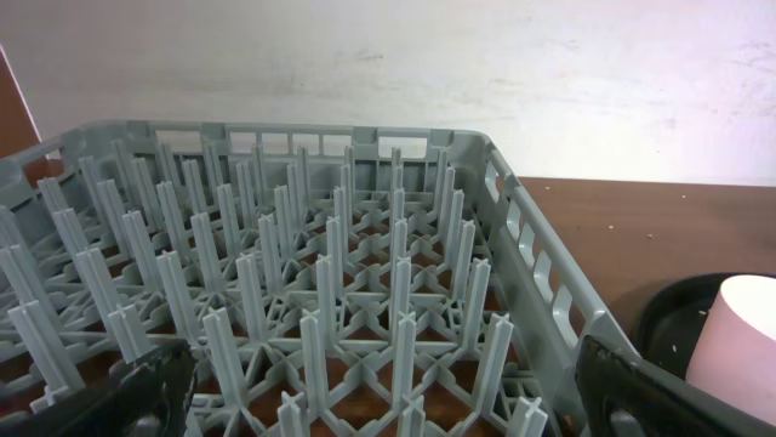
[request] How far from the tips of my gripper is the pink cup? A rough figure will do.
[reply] From the end effector fingertips to the pink cup it is 27 cm.
